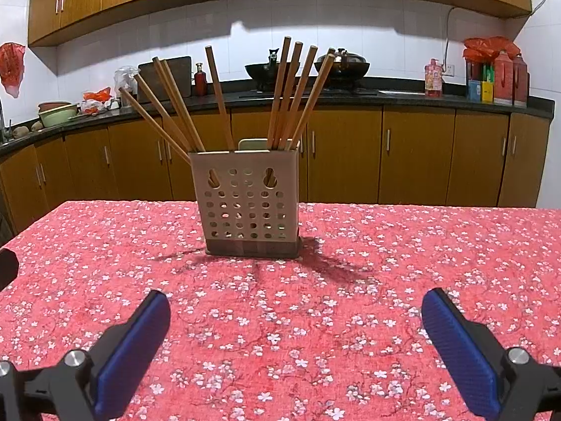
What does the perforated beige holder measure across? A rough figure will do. About 13 cm, judging by the image.
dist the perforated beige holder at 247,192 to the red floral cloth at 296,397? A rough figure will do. Best guess: 24 cm.
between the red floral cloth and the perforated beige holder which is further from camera The farther one is the perforated beige holder.
